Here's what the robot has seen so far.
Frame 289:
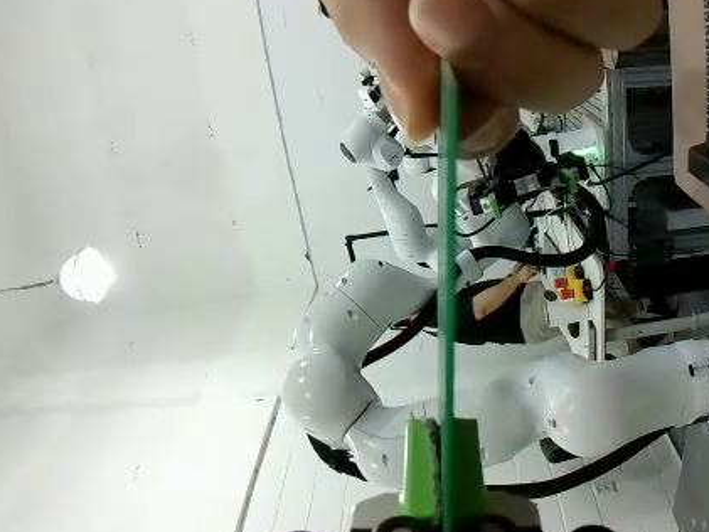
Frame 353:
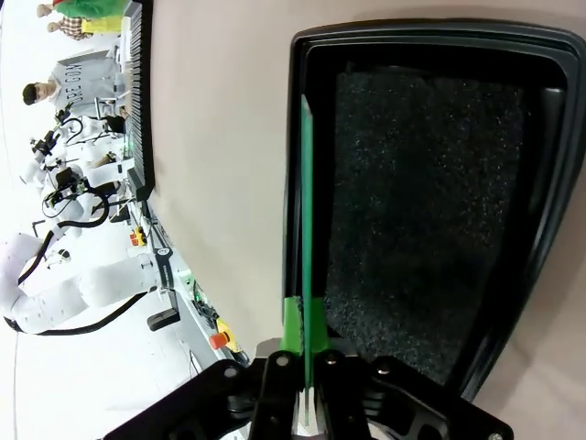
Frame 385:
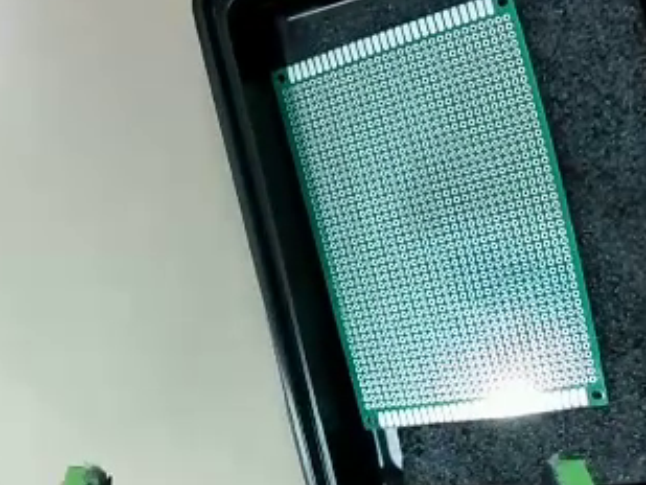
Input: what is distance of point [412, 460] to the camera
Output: 0.23 metres
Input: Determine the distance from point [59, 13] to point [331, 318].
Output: 0.17 metres
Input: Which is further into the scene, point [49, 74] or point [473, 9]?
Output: point [49, 74]
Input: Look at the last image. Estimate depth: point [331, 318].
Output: 0.24 metres
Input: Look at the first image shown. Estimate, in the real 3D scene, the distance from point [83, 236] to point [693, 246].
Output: 5.26 metres
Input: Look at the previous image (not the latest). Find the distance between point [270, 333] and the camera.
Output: 0.32 metres
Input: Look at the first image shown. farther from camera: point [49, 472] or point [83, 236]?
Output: point [83, 236]
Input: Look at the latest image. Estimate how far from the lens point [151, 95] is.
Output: 0.27 metres
